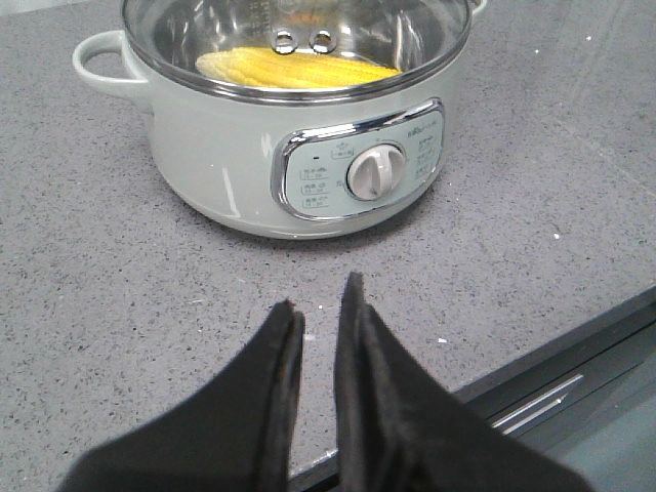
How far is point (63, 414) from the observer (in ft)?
0.959

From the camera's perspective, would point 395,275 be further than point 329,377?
Yes

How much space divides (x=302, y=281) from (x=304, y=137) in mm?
115

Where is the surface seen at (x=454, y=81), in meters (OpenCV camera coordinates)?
(0.082, -0.092, 0.329)

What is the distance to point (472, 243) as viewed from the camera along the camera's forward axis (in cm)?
38.5

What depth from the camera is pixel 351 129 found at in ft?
0.949

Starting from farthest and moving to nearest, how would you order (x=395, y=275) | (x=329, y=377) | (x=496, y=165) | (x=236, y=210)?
(x=496, y=165)
(x=395, y=275)
(x=236, y=210)
(x=329, y=377)

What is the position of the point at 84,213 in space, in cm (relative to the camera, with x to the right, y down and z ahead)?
(-19.3, -0.8, 39.9)

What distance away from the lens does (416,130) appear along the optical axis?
31.1cm

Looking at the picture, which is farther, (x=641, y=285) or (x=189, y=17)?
(x=189, y=17)

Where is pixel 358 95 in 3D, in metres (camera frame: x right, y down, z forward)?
(0.016, -0.071, 0.282)

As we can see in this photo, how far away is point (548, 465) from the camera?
6.2 cm

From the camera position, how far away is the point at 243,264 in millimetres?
368

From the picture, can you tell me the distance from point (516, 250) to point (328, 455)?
0.672ft

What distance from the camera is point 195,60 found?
1.320ft

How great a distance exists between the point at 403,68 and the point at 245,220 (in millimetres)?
185

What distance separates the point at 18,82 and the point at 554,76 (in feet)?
1.851

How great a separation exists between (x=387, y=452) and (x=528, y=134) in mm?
459

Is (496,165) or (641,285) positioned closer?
(641,285)

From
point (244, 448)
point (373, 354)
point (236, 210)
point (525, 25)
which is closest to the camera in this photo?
point (244, 448)

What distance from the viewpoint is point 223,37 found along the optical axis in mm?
432

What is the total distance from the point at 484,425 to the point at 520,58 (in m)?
0.579

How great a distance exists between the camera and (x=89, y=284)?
35.4cm
